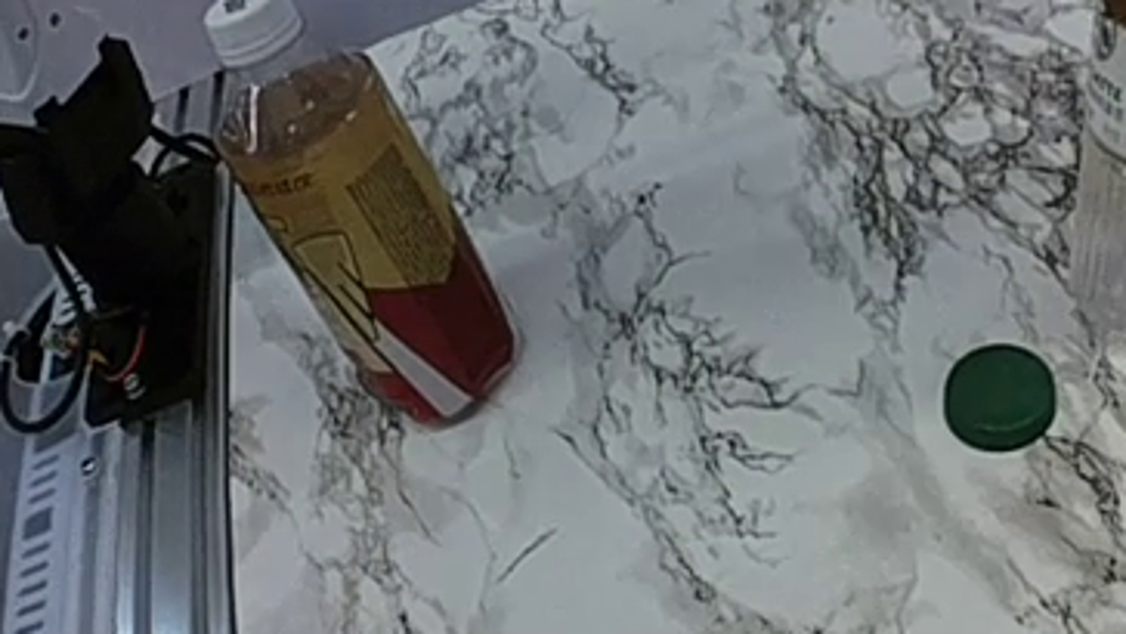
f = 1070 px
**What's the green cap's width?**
3.9 cm

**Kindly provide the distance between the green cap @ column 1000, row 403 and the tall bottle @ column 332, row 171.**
24.0 cm

